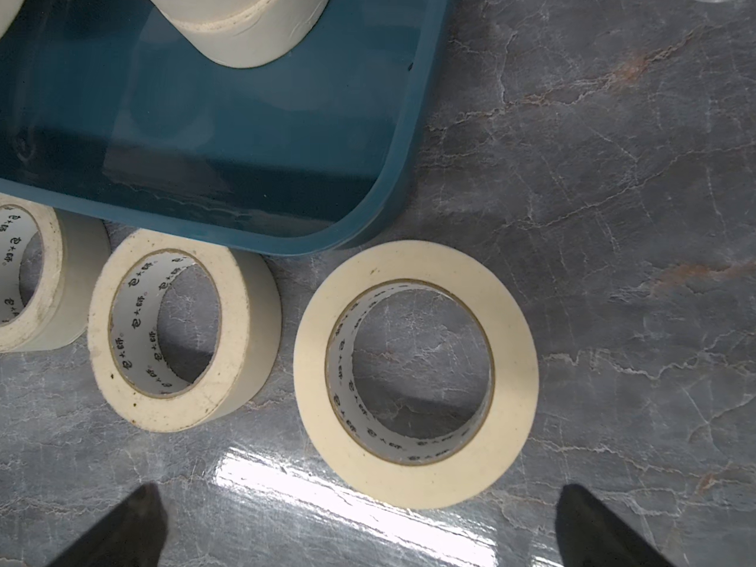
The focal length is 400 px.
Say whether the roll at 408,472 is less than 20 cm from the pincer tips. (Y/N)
Y
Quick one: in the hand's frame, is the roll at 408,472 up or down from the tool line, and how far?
down by 6.6 cm
